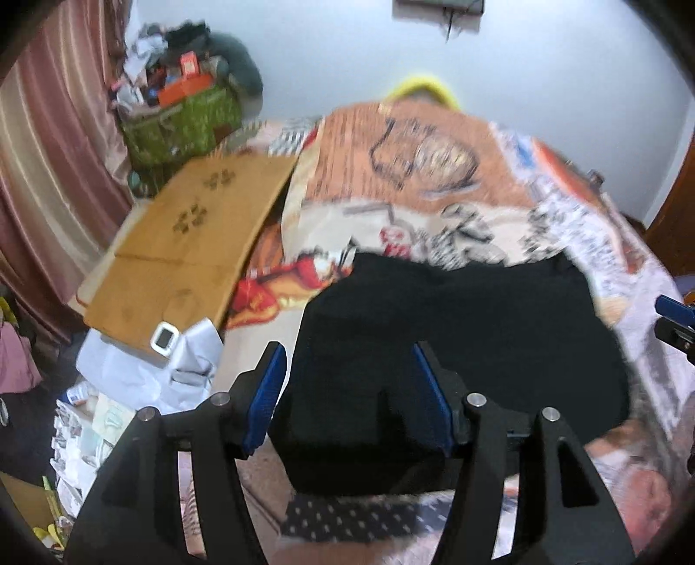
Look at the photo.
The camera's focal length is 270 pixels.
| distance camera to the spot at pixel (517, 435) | 5.9 centimeters |
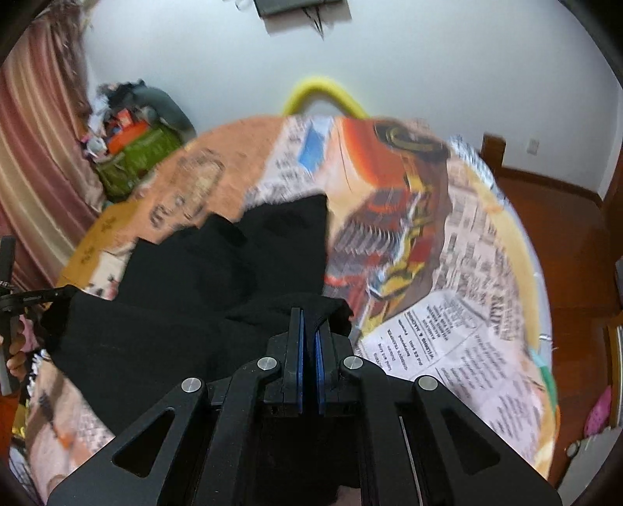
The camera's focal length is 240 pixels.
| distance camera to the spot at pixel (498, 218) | 24.8 centimeters |
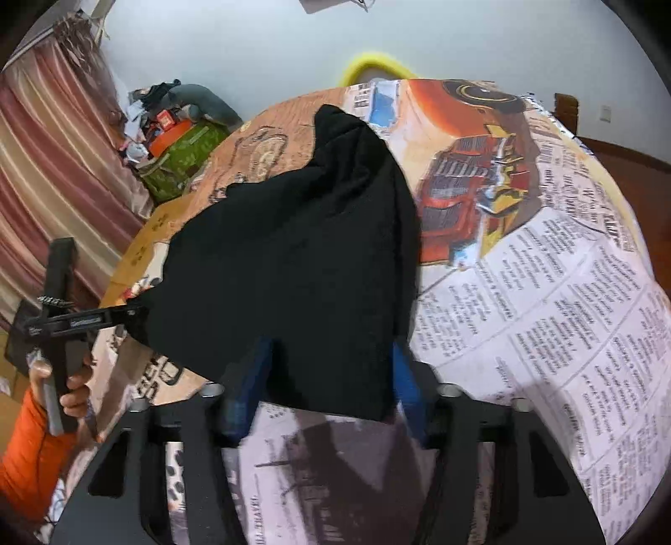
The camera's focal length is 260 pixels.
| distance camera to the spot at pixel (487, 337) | 11.2 centimeters |
